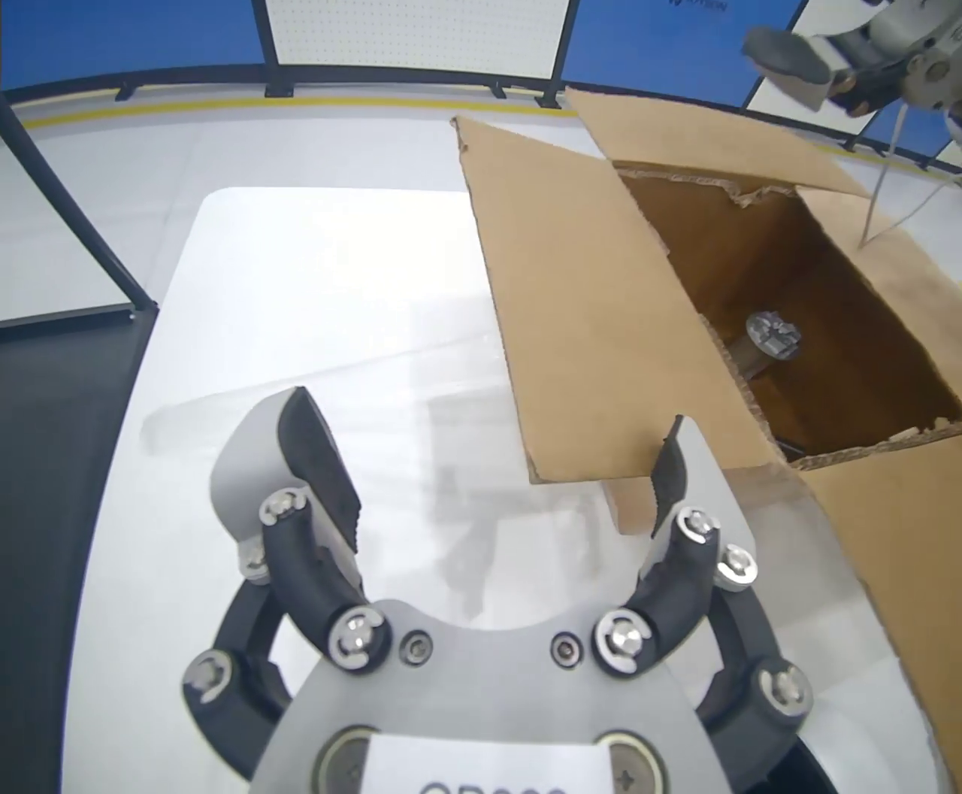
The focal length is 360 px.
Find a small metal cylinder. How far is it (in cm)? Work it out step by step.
Pixel: (769, 340)
Edge pixels: (750, 315), (774, 361)
Size in the image = √((774 − 750)² + (361 − 315)²) = 52 px
Real size ≈ 5.0 cm
Distance from the camera = focal length × real size ÷ size in the image = 360 × 5.0 ÷ 52 = 34.6 cm
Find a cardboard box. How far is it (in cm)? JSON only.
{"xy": [626, 268], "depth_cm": 19.3}
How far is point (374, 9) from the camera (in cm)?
154.7
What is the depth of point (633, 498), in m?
0.284
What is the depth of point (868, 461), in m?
0.153
